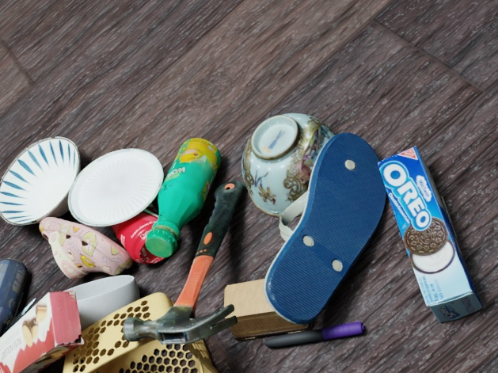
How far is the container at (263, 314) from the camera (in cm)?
96.0
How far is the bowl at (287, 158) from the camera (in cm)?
104.2
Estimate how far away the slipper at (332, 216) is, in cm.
95.3
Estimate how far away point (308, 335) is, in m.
0.927
